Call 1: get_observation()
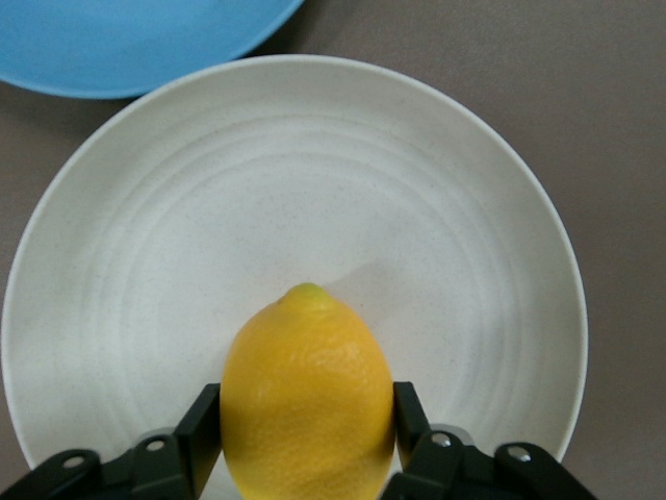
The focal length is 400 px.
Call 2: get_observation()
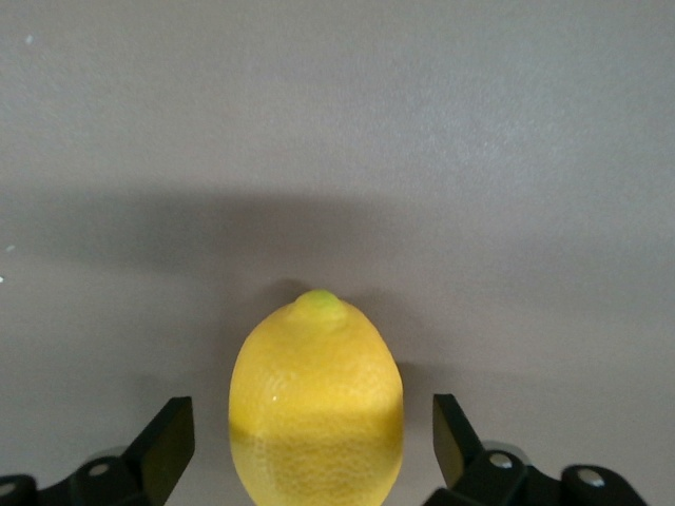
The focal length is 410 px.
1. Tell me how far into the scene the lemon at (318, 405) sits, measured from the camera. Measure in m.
0.126
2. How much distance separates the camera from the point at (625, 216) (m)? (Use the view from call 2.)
0.157
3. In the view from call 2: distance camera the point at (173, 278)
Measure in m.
0.164
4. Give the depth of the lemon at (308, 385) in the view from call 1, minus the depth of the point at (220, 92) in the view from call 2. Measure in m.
-0.026
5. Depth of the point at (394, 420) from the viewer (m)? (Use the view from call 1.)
0.140
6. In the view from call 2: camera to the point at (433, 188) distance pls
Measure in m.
0.156
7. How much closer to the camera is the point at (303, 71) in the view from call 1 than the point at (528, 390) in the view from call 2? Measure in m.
0.023
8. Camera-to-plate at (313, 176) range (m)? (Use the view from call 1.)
0.171
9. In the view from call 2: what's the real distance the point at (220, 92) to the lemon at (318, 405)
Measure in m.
0.116
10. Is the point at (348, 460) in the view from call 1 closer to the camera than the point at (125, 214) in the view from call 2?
Yes
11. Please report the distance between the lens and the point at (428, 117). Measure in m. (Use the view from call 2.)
0.151
